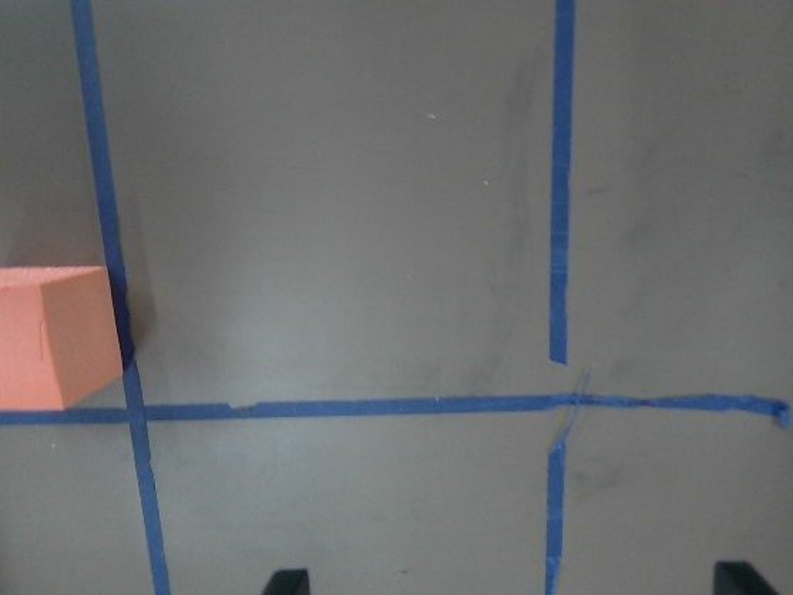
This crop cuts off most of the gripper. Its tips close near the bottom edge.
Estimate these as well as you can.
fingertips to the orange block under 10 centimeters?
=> No.
